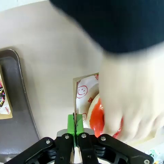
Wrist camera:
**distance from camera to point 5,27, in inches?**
About 9.5 in

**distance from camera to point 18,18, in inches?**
About 9.5 in

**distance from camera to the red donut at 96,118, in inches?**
About 6.4 in

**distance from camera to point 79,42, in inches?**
About 11.2 in

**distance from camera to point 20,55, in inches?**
About 10.6 in

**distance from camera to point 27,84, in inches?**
About 11.5 in

